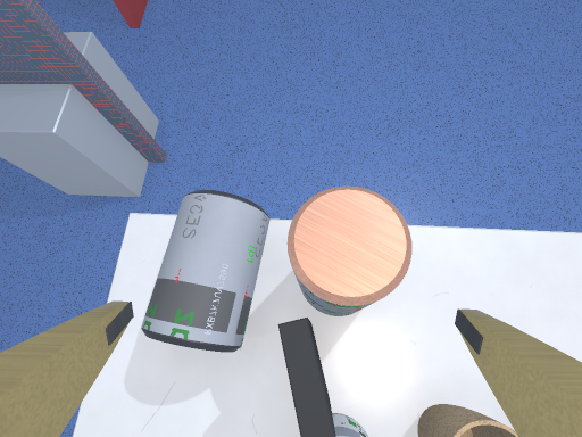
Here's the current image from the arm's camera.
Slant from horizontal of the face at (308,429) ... 0 degrees
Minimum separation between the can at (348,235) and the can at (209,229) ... 0.030 m
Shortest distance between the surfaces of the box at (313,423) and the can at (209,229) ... 0.033 m
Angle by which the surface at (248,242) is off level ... 56 degrees
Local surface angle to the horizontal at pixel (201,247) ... 4 degrees
